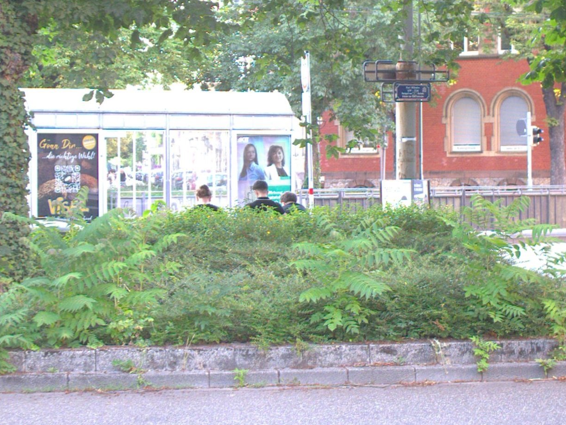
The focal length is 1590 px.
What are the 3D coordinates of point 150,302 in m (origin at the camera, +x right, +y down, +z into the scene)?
(-0.99, 0.67, 11.84)

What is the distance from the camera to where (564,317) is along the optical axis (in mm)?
12167

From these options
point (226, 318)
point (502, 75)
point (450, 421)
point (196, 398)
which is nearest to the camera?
point (450, 421)

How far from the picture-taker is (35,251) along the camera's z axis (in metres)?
13.8

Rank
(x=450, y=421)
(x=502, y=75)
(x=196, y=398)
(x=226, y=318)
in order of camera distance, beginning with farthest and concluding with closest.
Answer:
(x=502, y=75) > (x=226, y=318) > (x=196, y=398) > (x=450, y=421)

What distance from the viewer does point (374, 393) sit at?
11.3 metres

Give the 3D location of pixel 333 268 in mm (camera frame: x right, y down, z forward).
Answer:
(374, 417, 11864)

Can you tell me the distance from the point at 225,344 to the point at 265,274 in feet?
4.88

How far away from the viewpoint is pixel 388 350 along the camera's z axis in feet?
38.6

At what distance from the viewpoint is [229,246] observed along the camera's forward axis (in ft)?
51.0

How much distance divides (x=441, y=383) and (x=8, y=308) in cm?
321

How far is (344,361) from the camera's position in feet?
38.5

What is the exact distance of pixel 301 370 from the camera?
38.3ft

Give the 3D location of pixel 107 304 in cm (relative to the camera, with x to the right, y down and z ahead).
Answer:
(-128, 66, 1158)

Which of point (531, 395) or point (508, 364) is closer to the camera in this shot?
point (531, 395)

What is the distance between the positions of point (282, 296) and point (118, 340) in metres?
1.41

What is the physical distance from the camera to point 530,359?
11992 millimetres

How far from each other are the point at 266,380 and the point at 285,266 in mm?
2387

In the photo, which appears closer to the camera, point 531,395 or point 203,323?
point 531,395

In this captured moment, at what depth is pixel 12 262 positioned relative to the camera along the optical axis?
13.4m

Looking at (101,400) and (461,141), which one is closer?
(101,400)

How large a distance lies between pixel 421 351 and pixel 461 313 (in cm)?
47

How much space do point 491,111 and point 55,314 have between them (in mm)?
56149
